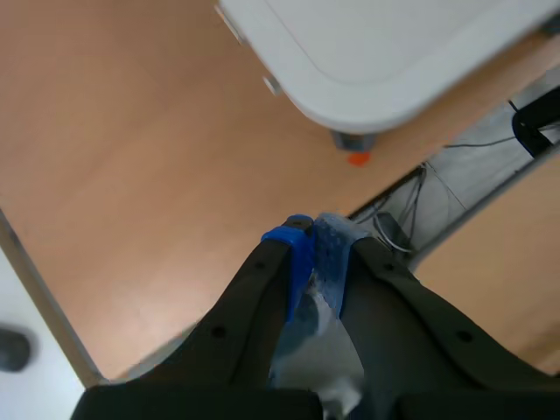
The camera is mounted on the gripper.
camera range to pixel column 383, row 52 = 18.8cm
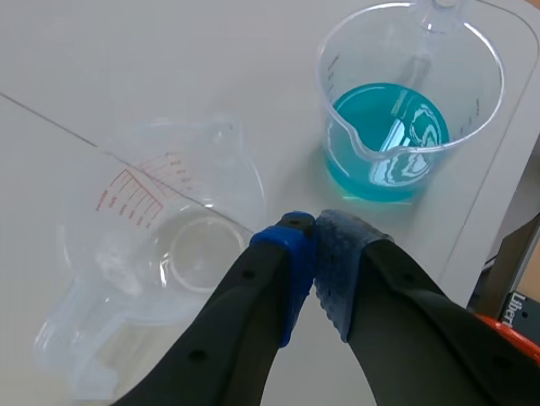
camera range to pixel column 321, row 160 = 28.7cm
